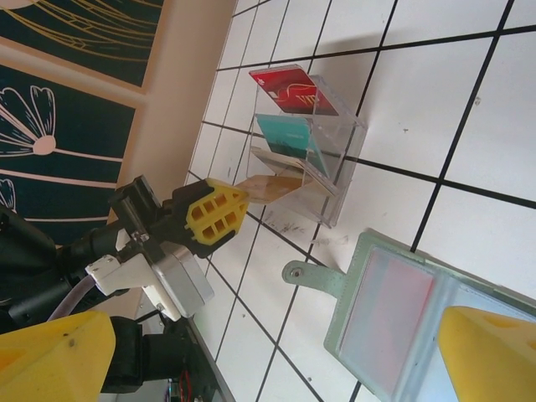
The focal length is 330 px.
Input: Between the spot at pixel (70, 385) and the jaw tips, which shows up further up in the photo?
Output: the jaw tips
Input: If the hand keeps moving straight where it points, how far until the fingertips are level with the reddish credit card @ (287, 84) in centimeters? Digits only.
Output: 23.3
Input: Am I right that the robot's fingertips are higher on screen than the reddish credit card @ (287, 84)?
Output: no
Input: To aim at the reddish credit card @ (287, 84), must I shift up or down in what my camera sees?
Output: up
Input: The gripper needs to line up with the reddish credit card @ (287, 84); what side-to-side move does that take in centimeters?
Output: right by 1.4
